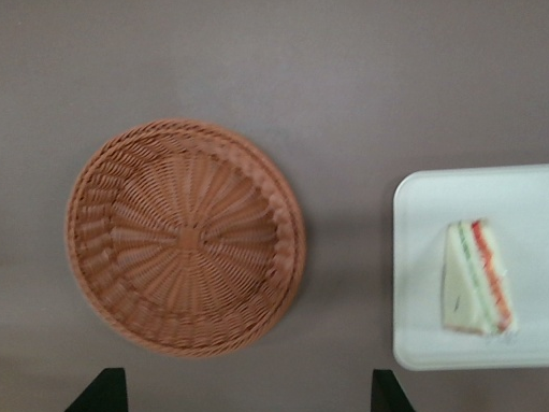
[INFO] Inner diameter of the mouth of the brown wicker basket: 27.5 centimetres
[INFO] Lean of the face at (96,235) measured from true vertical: 35°
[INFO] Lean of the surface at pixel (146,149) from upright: 33°
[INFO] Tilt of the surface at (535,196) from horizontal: 0°
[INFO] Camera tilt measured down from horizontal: 81°
